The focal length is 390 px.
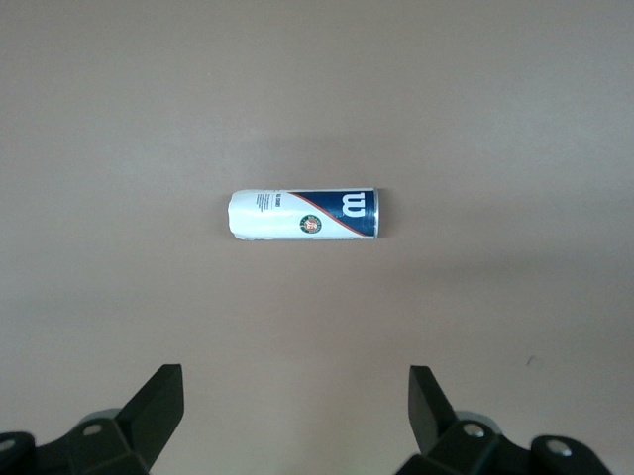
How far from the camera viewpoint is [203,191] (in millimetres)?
602

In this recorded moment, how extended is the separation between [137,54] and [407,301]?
56.2 cm

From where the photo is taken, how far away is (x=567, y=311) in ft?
1.978

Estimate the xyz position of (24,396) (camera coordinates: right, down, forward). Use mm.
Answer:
(-524, 274, 675)

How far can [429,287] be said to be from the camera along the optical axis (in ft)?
1.994

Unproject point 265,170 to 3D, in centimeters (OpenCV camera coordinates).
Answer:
(-8.3, -11.0, 59.2)

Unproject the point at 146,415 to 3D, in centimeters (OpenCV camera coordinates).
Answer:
(-5.4, 5.4, 11.9)

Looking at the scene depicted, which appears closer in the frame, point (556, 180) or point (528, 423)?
point (556, 180)

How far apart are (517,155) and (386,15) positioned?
0.921 feet

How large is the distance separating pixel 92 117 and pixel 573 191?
2.441 feet

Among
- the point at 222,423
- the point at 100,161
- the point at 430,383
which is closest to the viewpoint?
the point at 430,383

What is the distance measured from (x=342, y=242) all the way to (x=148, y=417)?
0.495 metres

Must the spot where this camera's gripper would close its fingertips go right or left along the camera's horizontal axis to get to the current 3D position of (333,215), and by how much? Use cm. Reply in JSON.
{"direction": "right", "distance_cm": 2.8}

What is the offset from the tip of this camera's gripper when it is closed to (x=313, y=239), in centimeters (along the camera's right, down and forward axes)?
(0.0, -6.5, 44.1)

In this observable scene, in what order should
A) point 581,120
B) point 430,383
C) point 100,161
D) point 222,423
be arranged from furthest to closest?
point 222,423
point 100,161
point 581,120
point 430,383

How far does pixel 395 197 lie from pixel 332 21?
0.893 feet

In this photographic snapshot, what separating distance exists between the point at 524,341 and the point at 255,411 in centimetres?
46.2

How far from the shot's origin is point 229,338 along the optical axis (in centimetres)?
63.9

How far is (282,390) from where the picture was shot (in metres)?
0.649

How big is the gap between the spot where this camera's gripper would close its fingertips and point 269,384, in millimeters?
521

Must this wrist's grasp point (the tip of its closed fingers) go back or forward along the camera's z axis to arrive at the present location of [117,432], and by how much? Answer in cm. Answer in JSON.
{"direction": "back", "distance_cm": 6.1}

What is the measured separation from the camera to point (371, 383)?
2.095 feet

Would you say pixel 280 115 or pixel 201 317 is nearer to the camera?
pixel 280 115

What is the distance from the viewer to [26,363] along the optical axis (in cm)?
66.5

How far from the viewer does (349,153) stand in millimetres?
581

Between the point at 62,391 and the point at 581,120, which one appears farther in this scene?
the point at 62,391

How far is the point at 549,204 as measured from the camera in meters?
0.578
